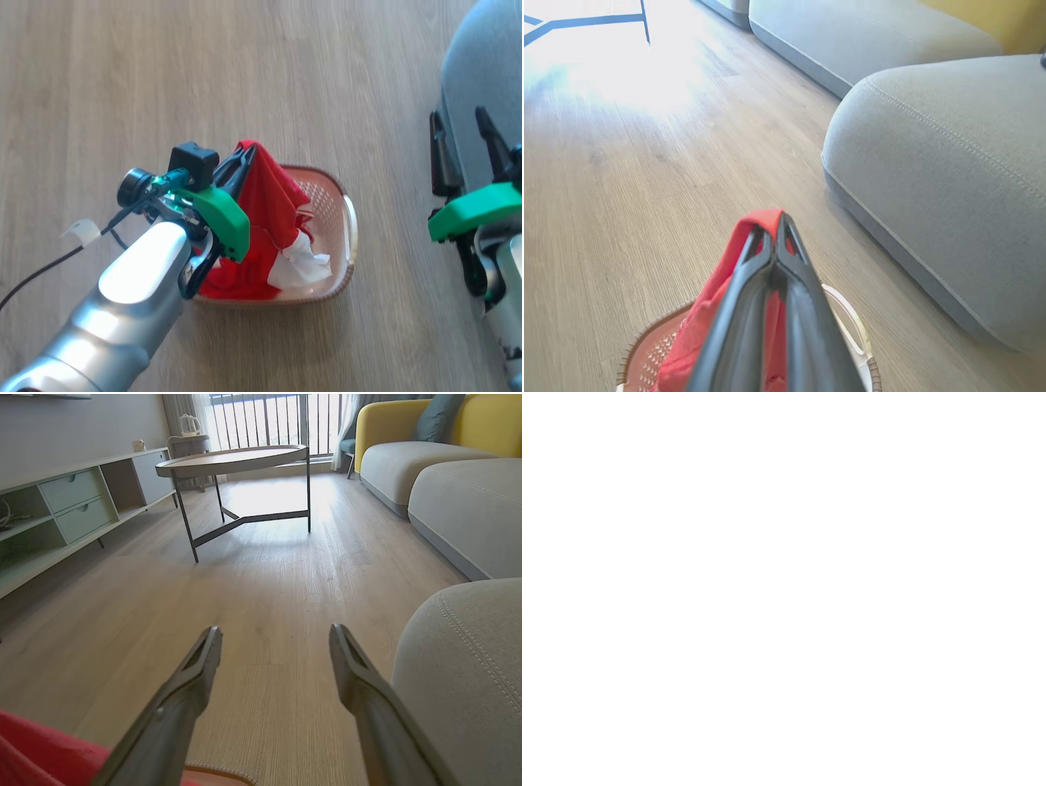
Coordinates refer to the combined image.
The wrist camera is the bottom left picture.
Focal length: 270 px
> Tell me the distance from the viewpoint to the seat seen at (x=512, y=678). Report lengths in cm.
24.8 cm.
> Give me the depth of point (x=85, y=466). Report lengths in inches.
56.4 in.
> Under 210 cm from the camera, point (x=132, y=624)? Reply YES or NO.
YES.
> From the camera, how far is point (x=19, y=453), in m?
1.463 m.
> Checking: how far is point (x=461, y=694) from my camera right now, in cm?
29.5 cm.
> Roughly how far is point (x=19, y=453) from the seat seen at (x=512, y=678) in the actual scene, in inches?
84.9 in.
